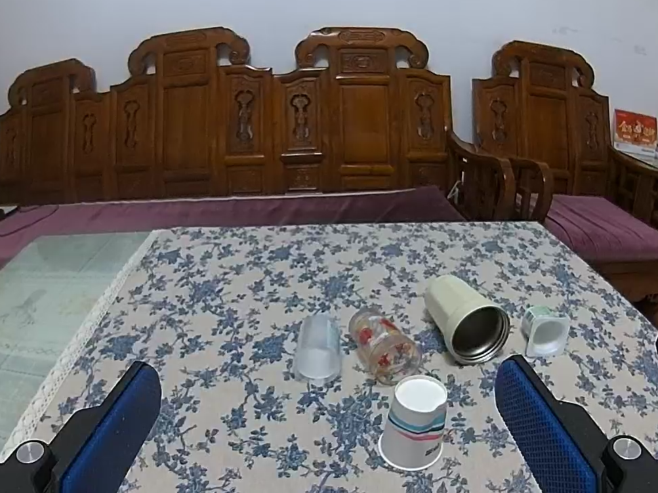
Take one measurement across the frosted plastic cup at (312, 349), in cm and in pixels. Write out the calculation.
Real size ~ 5.6 cm
Opposite edges: (296, 349), (341, 349)
Apparent size = 341 - 296 = 45 px
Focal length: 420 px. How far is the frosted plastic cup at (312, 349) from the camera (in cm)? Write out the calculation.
Distance = focal length * real size / apparent size = 420 * 5.6 / 45 = 52.3 cm
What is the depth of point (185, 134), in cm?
156.0
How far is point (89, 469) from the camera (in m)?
0.07
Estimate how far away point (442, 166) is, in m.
1.60
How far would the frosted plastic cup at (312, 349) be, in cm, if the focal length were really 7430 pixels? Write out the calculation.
Distance = focal length * real size / apparent size = 7430 * 5.6 / 45 = 924.6 cm
